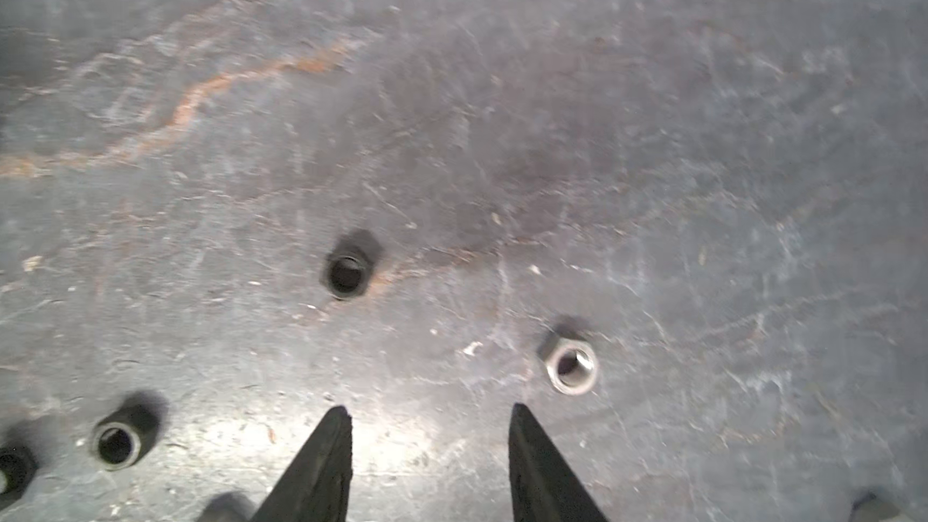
If the image were wrongly displayed as its mirror image, which way would one look from the black nut at (348,269) to find the silver nut at (572,364), right or left? left
Which word wrongly describes where the black nut at (348,269) is relative to the silver nut at (572,364), left or right? right
